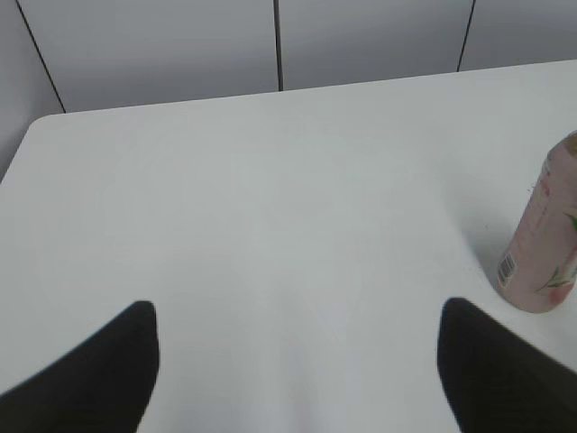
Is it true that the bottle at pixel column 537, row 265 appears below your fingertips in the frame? no
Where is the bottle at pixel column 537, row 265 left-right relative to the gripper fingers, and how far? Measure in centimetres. right 19.9cm
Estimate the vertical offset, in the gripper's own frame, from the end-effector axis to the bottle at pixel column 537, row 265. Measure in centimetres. down 10.4cm
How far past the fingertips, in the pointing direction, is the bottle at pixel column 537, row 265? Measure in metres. about 0.225m
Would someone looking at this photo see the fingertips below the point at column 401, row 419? no
